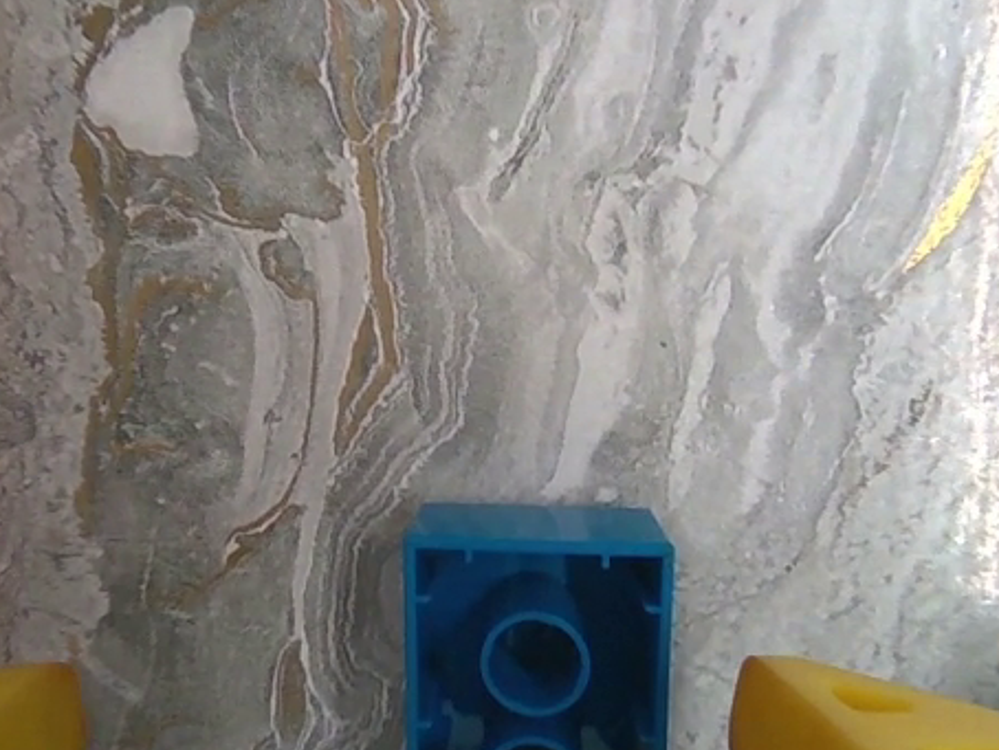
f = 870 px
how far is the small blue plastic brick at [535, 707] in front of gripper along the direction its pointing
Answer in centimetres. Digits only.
1
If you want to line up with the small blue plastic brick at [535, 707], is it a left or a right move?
right
